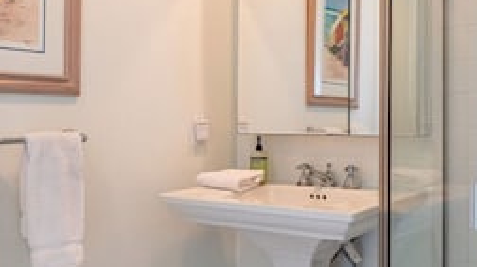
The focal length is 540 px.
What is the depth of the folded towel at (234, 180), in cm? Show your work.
Edges: (196, 180), (264, 180)
Real size ≈ 25.7 cm
Apparent size = 264 − 196 = 68 px
Distance = focal length × real size ÷ apparent size = 540 × 25.7 ÷ 68 = 204.1 cm
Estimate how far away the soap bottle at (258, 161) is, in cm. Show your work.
Edges: (262, 137), (263, 181)
Real size ≈ 18.8 cm
Apparent size = √((263 − 262)² + (181 − 137)²) = 44 px
Distance = focal length × real size ÷ apparent size = 540 × 18.8 ÷ 44 = 230.7 cm
